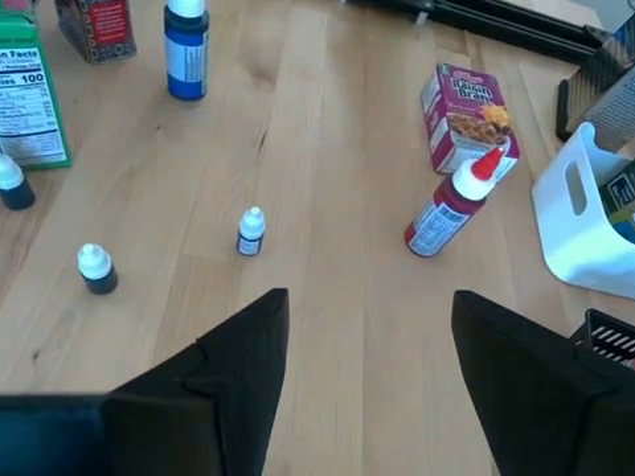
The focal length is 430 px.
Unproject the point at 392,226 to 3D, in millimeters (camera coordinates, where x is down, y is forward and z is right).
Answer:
(-10, 377, 66)

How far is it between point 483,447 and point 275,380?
26.8cm

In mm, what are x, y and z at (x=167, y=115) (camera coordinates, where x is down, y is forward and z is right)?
(-107, 381, -131)

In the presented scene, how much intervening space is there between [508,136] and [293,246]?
0.244m

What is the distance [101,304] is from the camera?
28.8 cm

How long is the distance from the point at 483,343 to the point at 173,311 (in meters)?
0.249

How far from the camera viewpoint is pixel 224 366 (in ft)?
0.220

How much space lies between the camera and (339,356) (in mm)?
307

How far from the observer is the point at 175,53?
1.162 ft

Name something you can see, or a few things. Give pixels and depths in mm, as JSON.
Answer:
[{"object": "red-capped bottle", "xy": [451, 210], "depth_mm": 314}, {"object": "cereal packet", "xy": [470, 113], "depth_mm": 420}]

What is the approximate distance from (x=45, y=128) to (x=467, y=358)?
12.33 inches

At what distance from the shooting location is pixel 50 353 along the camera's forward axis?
26.7 cm

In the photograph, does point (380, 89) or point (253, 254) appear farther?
point (380, 89)

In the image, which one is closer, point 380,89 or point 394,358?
point 394,358

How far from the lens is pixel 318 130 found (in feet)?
1.367

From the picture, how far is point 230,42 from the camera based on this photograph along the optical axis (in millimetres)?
451

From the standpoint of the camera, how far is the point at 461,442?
0.295 metres
